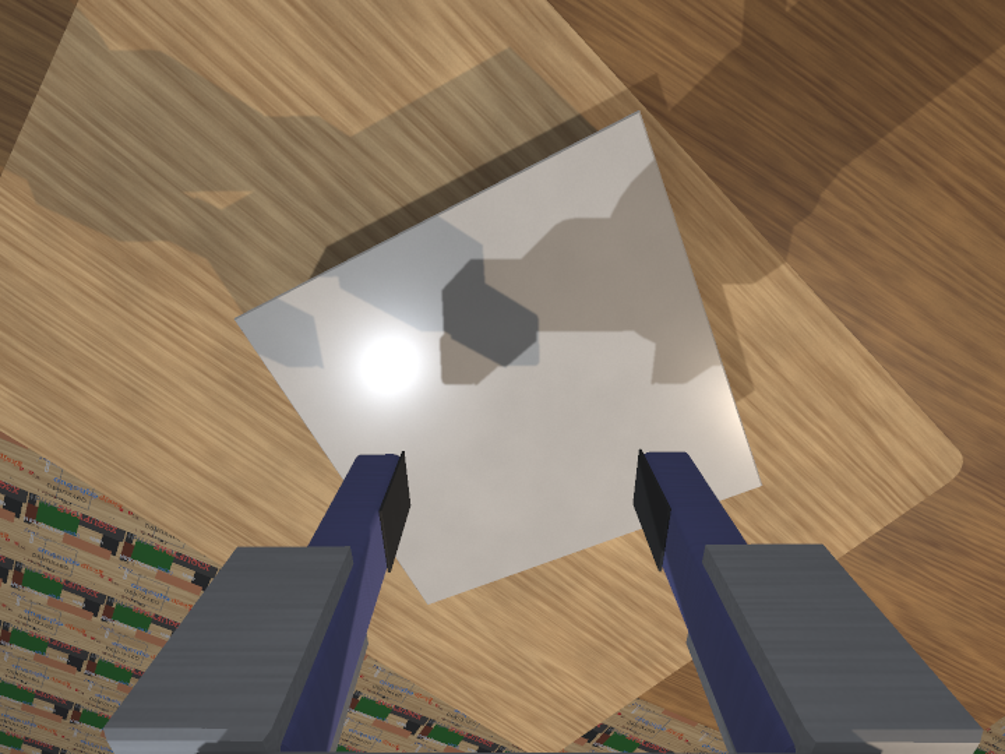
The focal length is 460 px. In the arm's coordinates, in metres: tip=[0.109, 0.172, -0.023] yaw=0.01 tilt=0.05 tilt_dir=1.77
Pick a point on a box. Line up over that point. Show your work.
Box: at (515, 363)
Going straight down, the gripper lands at: (519, 404)
Gap right in the picture ~ -0.002 m
Gap up in the picture ~ 0.017 m
Picture right, in the arm's axes = (cos(yaw), sin(yaw)) = (cos(0.01), sin(0.01)) = (1.000, 0.010)
Picture up, in the arm's axes = (-sin(yaw), cos(yaw)) = (-0.010, 1.000)
Move = gap right * picture right + gap up * picture up = -0.002 * (1.000, 0.010) + 0.017 * (-0.010, 1.000) = (-0.002, 0.017) m
Target = tip + move = (0.109, 0.172) + (-0.002, 0.017) = (0.107, 0.189) m
Length of the move = sqrt((-0.002)**2 + 0.017**2) = 0.017 m
Lined up to begin with (within 0.02 m)? 0.017 < 0.02, so yes
